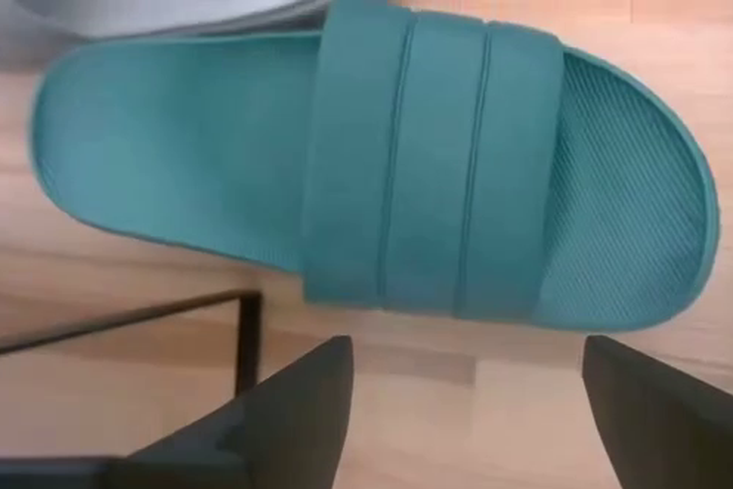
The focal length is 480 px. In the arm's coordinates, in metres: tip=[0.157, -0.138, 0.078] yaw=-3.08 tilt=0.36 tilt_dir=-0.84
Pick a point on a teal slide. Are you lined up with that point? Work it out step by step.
Teal slide: pixel (410, 155)
Spot straight below the gripper: (496, 316)
Error right in the picture ~ -0.025 m
Error up in the picture ~ 0.050 m
Picture right, in the arm's axes = (cos(yaw), sin(yaw)) = (cos(-3.08), sin(-3.08)) = (-0.998, -0.062)
Picture up, in the arm's axes = (-sin(yaw), cos(yaw)) = (0.062, -0.998)
Move = error right * picture right + error up * picture up = -0.025 * (-0.998, -0.062) + 0.050 * (0.062, -0.998) = (0.028, -0.048) m
New position = tip + move = (0.157, -0.138) + (0.028, -0.048) = (0.185, -0.186) m
Distance to move = sqrt(0.028**2 + (-0.048)**2) = 0.056 m
Lined up (within 0.02 m)? 0.056 >= 0.02, so no
